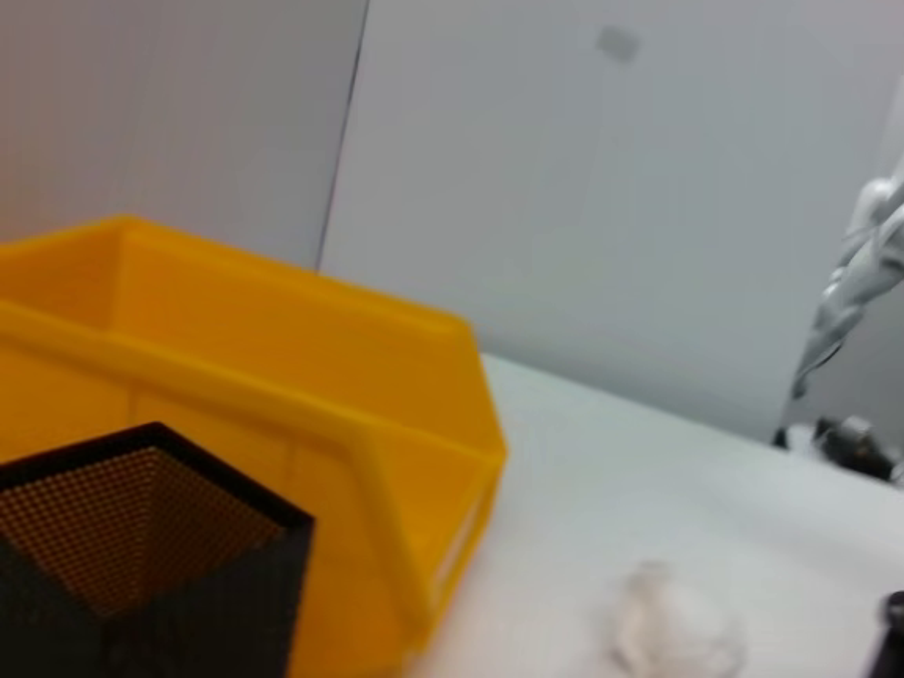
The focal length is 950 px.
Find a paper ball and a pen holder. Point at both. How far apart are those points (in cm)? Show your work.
Paper ball: at (674, 631), depth ≈ 41.5 cm
Pen holder: at (140, 568), depth ≈ 32.2 cm
Gap across the image ≈ 20.3 cm
Depth gap = 41.5 - 32.2 = 9.3 cm
Straight-line distance = √(gap across the image² + depth gap²) = √(20.3² + 9.3²) = 22.3 cm
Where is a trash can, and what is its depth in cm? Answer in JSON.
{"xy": [283, 394], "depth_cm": 32.9}
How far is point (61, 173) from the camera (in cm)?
47.4
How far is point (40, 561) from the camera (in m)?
0.29
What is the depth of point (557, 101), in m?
0.75
